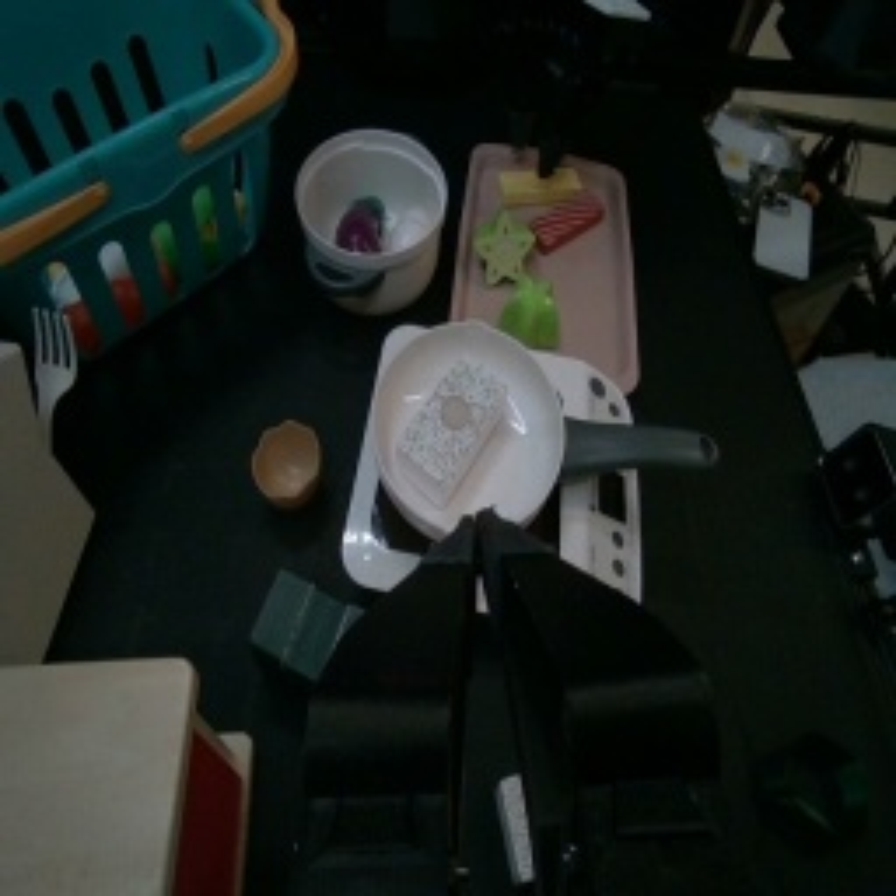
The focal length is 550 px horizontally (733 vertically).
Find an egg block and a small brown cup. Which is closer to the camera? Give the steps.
Egg block: at (526, 187), depth ≈ 50.8 cm
Small brown cup: at (285, 460), depth ≈ 36.3 cm
Comparison: 36.3 < 50.8
Answer: small brown cup
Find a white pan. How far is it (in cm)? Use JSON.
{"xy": [530, 446], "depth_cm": 33.4}
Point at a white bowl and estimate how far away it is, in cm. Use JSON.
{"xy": [369, 215], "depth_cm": 46.2}
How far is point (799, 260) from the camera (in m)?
0.79
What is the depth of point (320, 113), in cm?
55.3
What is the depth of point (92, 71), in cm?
45.7
